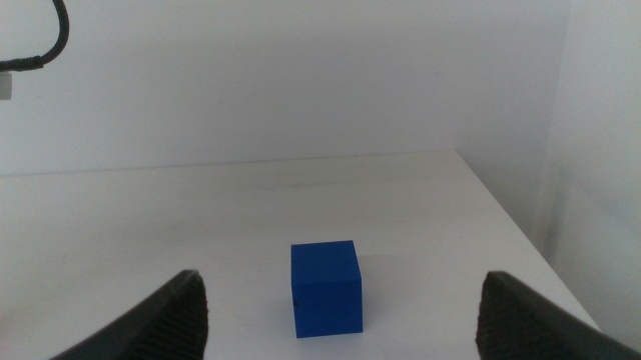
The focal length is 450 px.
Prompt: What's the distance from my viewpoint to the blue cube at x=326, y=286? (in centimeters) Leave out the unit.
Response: 31.4

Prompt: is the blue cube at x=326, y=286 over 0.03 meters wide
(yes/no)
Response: Yes.

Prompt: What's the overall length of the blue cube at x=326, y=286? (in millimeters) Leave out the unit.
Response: 69

